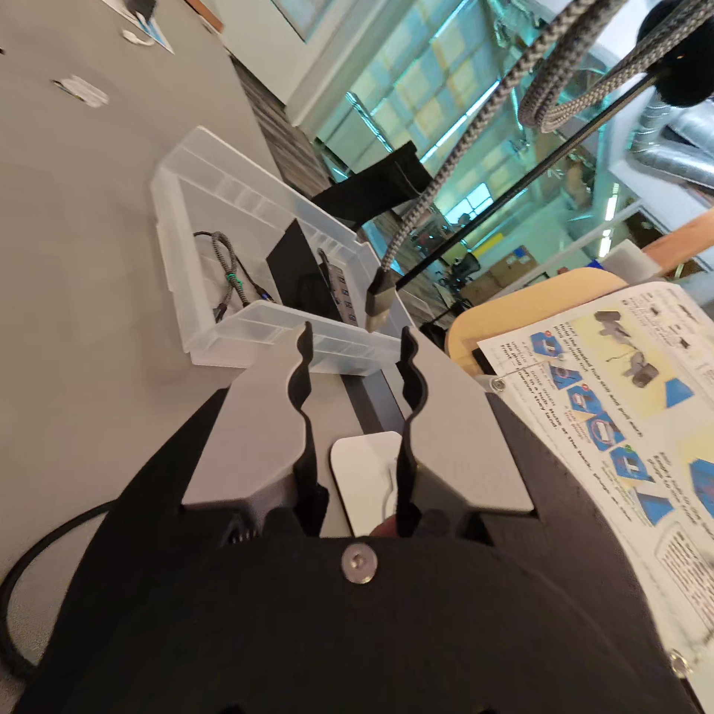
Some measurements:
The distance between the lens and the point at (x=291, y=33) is 375.2 centimeters.
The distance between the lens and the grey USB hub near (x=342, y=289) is 45.9 centimeters.
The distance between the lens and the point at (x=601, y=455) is 24.3 centimeters.
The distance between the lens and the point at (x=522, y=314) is 29.5 centimeters.
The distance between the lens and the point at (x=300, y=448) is 7.4 centimeters.
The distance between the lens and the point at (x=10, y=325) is 18.0 centimeters.
